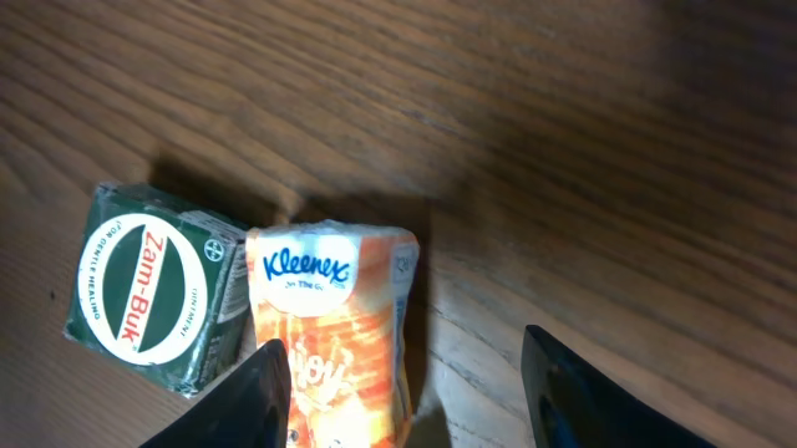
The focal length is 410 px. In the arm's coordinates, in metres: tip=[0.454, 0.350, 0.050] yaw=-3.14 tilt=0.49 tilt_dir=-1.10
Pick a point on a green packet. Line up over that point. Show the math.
Green packet: pixel (158, 306)
Going straight down, the gripper lands at: (429, 318)
Gap right in the image ≈ -0.096 m
Gap up in the image ≈ 0.003 m
Image right, in the arm's axes = (cos(yaw), sin(yaw)) = (cos(-3.14), sin(-3.14)) = (-1.000, -0.002)
Image up, in the arm's axes = (-sin(yaw), cos(yaw)) = (0.002, -1.000)
Move = gap right * image right + gap up * image up = -0.096 * (-1.000, -0.002) + 0.003 * (0.002, -1.000) = (0.096, -0.003) m
Target = tip + move = (0.454, 0.350) + (0.096, -0.003) = (0.550, 0.347) m
Distance to move = sqrt(0.096^2 + (-0.003)^2) = 0.096 m
Lined up already (within 0.02 m)? 0.096 >= 0.02, so no
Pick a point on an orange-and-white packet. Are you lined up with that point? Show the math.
Orange-and-white packet: pixel (330, 268)
Going straight down, the gripper lands at: (429, 318)
Gap right in the image ≈ -0.026 m
Gap up in the image ≈ 0.020 m
Image right, in the arm's axes = (cos(yaw), sin(yaw)) = (cos(-3.14), sin(-3.14)) = (-1.000, -0.002)
Image up, in the arm's axes = (-sin(yaw), cos(yaw)) = (0.002, -1.000)
Move = gap right * image right + gap up * image up = -0.026 * (-1.000, -0.002) + 0.020 * (0.002, -1.000) = (0.026, -0.020) m
Target = tip + move = (0.454, 0.350) + (0.026, -0.020) = (0.480, 0.330) m
Distance to move = sqrt(0.026^2 + (-0.020)^2) = 0.033 m
Lined up (within 0.02 m)? 0.033 >= 0.02, so no
